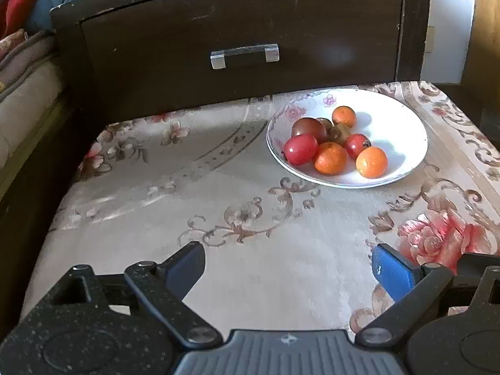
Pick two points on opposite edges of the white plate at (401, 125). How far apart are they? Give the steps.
Actual size ≈ 18.3 cm
Opposite edges: (265, 138), (428, 138)
Size in the image = 428 - 265 = 163 px
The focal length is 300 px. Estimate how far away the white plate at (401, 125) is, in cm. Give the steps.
Distance from the camera = focal length × actual size / size in the image = 300 × 18.3 / 163 = 33.7 cm
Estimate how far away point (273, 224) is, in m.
0.28
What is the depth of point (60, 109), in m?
0.36
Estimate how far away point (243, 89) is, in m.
0.41
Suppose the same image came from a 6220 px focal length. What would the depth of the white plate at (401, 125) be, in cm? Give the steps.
Distance from the camera = focal length × actual size / size in the image = 6220 × 18.3 / 163 = 698.3 cm
